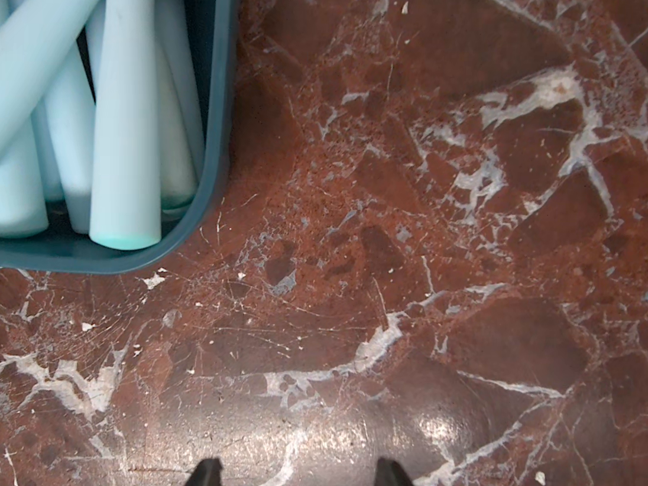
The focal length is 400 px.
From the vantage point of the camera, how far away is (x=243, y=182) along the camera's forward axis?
0.731ft

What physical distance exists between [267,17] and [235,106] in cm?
4.7

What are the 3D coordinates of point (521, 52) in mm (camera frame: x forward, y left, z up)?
(216, -101, 92)

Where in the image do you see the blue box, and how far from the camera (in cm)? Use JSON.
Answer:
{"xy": [220, 75], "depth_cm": 15.4}

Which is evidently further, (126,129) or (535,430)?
(535,430)

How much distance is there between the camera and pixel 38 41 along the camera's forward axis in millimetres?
157

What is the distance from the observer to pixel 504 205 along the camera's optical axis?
222mm

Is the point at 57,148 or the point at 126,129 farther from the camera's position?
the point at 57,148

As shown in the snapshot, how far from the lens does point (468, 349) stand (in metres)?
0.229

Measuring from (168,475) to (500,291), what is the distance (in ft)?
0.723

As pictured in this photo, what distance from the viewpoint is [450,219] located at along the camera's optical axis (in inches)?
8.78

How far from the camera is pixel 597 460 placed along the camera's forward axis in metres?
0.233

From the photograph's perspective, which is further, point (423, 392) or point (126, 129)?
point (423, 392)

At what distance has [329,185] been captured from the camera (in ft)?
0.729

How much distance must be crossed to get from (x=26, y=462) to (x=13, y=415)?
3.0 cm

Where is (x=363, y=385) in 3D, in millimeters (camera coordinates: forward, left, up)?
(231, -22, -77)

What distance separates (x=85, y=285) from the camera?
0.750 feet

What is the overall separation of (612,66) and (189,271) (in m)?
0.247
